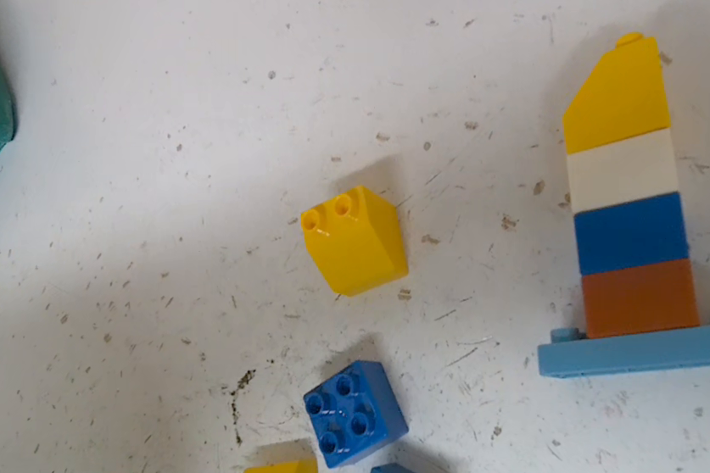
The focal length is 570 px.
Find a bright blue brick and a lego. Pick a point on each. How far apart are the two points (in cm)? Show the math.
Bright blue brick: pixel (631, 233), depth ~ 17.8 cm
Lego: pixel (354, 230), depth ~ 23.1 cm
Gap in the image plane ~ 9.0 cm
Depth gap = 23.1 - 17.8 = 5.3 cm
Straight-line distance = sqrt(gap in the image plane**2 + depth gap**2) = sqrt(9.0**2 + 5.3**2) = 10.4 cm
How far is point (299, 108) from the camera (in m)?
0.291
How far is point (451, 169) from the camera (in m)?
0.247
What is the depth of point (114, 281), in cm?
34.2
